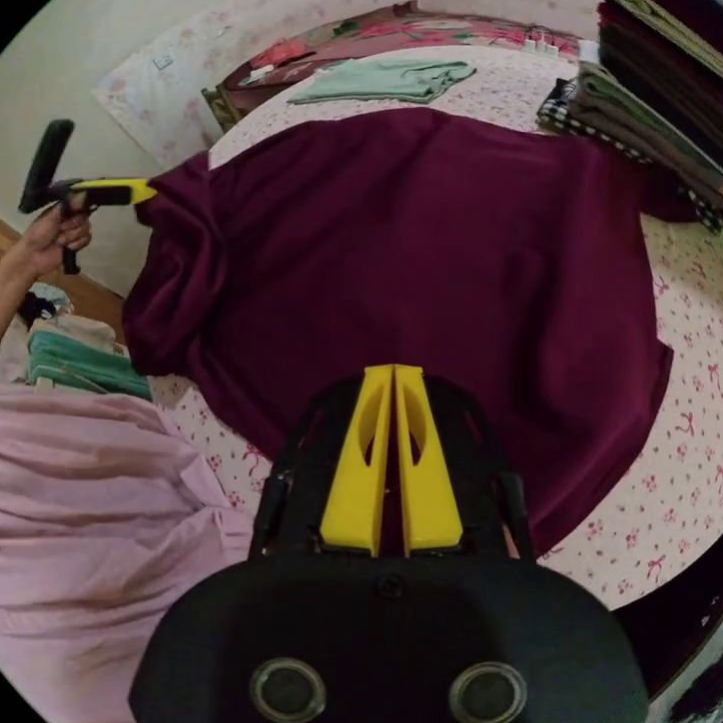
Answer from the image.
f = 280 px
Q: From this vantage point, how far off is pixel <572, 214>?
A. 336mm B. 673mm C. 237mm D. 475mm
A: C
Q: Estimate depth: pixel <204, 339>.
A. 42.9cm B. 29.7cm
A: B
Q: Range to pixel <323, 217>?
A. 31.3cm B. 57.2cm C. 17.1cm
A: A
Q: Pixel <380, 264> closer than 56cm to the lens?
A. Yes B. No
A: A
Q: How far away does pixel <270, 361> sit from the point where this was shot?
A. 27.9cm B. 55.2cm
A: A
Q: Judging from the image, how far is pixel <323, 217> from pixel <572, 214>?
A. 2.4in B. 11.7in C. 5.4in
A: B
